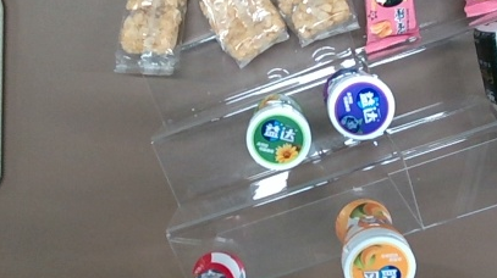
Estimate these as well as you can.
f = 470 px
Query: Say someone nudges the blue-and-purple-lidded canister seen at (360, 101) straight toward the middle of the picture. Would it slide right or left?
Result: Left.
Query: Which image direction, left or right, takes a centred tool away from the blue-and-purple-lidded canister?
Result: Left.
